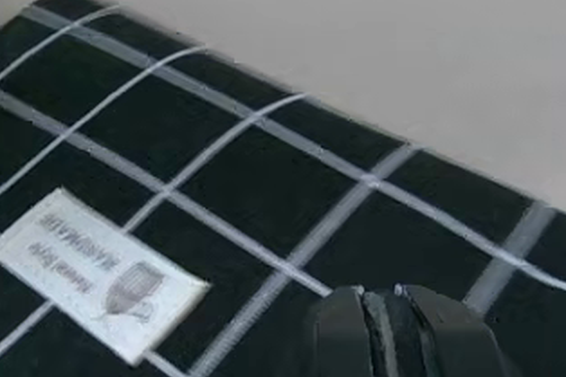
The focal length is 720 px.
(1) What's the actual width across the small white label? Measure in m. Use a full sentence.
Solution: The physical width of the small white label comes out to 0.025 m.
